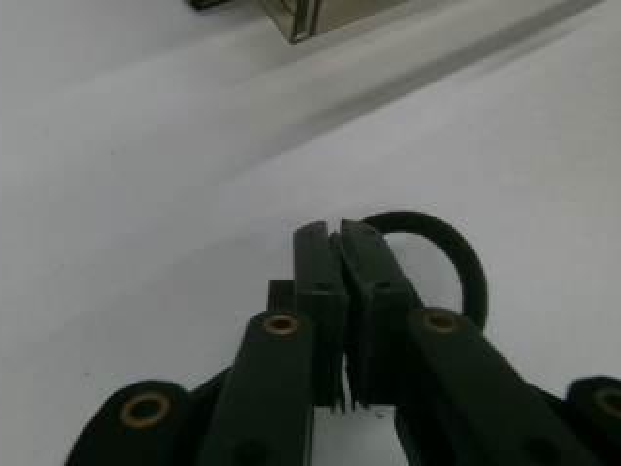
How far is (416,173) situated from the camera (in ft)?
0.500

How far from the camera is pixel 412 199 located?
147 mm

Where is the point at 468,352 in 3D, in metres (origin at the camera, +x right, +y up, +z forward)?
(0.024, -0.018, 0.066)

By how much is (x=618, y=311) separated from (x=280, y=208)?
0.368ft

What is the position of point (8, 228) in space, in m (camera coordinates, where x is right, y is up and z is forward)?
(-0.093, 0.001, 0.125)

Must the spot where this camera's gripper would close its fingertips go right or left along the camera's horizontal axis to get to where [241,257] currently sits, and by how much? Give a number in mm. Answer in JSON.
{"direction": "left", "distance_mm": 25}

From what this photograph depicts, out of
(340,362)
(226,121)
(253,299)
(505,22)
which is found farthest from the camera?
(505,22)

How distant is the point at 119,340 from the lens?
0.115 m

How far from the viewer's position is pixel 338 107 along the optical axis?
162 mm

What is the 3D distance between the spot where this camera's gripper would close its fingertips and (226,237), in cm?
3.6

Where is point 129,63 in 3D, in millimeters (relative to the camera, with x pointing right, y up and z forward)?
(-71, 66, 160)

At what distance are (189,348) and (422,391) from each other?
2.83 inches

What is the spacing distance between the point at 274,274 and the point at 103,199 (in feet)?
0.200

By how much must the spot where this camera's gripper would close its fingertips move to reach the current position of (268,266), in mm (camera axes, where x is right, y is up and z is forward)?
(-17, -3, 16)

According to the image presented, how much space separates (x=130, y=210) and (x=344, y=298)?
8.5 cm

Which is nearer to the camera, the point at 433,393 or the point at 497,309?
the point at 433,393

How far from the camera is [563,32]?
19.9 cm

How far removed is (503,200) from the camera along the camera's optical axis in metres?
0.152

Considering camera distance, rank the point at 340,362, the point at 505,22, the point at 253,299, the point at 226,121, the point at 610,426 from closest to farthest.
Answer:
1. the point at 610,426
2. the point at 340,362
3. the point at 253,299
4. the point at 226,121
5. the point at 505,22

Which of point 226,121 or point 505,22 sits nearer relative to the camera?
point 226,121

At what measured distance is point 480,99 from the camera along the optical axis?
173mm

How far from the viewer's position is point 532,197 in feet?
0.504

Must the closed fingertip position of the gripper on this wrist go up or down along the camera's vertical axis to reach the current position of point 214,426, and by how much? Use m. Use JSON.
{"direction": "down", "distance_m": 0.016}

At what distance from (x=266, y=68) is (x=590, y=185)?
0.130 m

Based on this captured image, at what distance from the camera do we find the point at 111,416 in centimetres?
5.6

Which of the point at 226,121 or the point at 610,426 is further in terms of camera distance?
the point at 226,121

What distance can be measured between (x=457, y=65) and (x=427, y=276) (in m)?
0.105
